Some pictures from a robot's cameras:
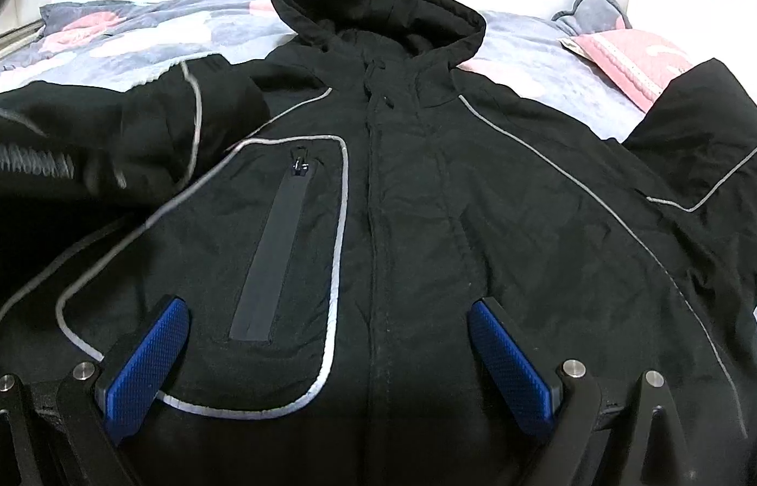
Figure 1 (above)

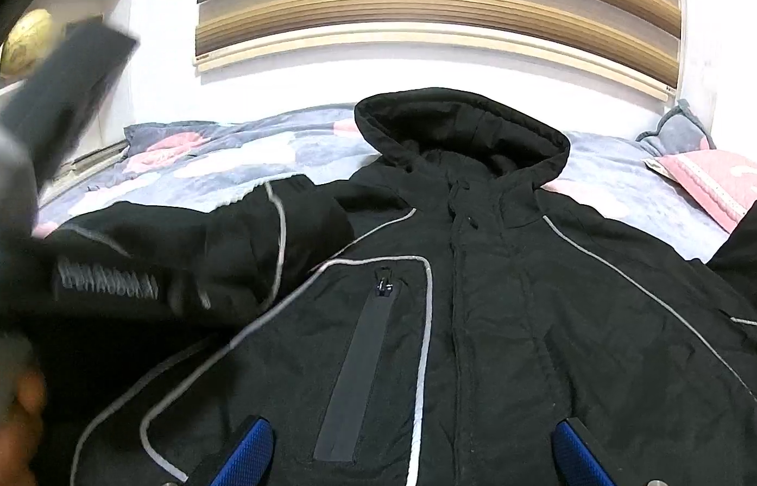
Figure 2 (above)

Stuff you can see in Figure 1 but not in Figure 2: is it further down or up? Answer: down
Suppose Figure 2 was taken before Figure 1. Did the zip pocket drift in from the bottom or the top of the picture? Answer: the bottom
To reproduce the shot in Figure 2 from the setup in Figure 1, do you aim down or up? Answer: up
